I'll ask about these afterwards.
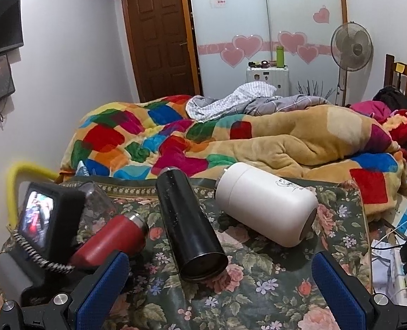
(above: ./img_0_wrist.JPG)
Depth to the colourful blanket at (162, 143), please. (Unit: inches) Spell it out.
thirty-one inches
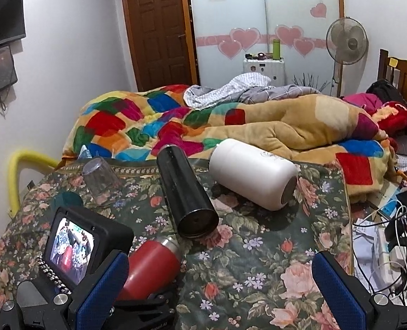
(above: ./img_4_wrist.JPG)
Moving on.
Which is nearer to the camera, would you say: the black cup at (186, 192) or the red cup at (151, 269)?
the red cup
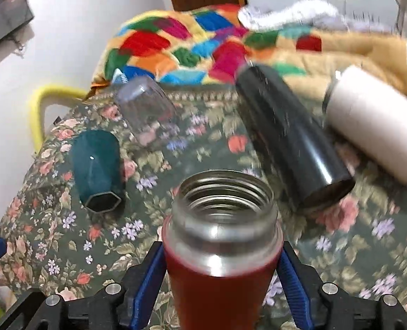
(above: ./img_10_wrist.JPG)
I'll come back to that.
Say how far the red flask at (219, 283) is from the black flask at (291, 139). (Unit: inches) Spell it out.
six inches
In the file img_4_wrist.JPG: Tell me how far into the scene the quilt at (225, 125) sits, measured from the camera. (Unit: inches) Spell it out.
thirty-three inches
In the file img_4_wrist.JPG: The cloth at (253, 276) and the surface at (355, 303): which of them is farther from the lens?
the cloth at (253, 276)
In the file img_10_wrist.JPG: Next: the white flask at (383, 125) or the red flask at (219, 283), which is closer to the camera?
the red flask
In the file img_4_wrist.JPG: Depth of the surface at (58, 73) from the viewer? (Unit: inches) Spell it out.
fifty-six inches
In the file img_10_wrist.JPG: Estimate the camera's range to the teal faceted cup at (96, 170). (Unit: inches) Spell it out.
nine inches
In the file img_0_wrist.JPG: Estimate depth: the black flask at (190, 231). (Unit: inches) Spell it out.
ten inches
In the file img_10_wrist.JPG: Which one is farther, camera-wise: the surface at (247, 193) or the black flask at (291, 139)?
the black flask at (291, 139)
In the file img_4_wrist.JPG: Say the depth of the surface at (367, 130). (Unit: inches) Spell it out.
twenty-three inches
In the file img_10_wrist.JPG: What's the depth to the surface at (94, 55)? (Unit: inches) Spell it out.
fifty-four inches
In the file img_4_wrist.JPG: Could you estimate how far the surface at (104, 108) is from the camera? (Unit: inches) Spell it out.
thirty-five inches
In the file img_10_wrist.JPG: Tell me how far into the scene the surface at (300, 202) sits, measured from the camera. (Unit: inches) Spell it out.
six inches
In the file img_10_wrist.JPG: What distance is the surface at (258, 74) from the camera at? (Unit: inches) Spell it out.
nine inches
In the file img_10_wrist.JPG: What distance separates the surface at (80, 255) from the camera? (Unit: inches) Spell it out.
nine inches
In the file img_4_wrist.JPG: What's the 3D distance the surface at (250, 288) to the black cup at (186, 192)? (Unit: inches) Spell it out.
six inches
